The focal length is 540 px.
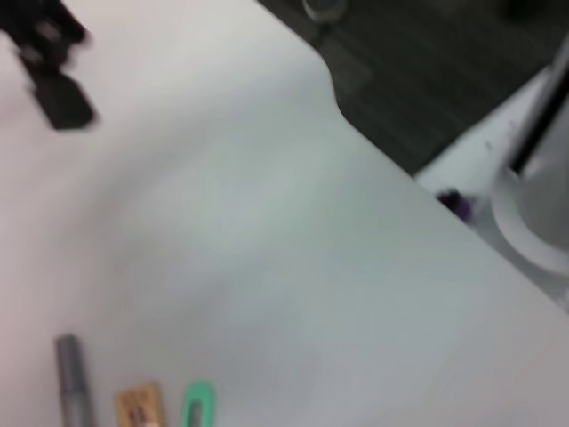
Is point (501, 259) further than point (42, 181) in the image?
No

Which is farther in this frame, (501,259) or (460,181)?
(460,181)

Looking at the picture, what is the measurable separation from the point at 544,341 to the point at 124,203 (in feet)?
0.87

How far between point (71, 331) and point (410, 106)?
105.1 centimetres

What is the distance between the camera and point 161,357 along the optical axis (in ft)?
1.03

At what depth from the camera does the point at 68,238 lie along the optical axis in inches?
13.97

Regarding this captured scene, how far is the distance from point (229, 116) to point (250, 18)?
0.09 meters

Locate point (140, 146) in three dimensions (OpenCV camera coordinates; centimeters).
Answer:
(-9.6, -4.8, 37.8)

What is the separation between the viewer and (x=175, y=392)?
0.30m

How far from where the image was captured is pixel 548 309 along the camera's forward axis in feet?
0.98

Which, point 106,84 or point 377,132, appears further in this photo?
point 377,132

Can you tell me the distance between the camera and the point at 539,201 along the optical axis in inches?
29.16

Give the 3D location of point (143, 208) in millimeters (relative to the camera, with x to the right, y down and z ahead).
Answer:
(-89, -5, 357)

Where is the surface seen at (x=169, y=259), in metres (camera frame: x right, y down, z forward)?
(-0.068, 0.027, 0.340)

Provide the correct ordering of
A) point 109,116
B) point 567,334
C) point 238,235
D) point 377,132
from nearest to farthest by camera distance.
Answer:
1. point 567,334
2. point 238,235
3. point 109,116
4. point 377,132

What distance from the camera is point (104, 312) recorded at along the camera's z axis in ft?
1.08

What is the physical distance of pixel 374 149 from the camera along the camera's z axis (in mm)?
355

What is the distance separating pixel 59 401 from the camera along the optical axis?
312 millimetres

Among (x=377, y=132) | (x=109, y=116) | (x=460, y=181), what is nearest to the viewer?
(x=109, y=116)

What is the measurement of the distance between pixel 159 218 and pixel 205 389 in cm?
11.4

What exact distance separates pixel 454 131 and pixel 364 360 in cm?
99.7

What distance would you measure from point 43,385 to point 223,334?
108mm

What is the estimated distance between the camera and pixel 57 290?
34.1 cm
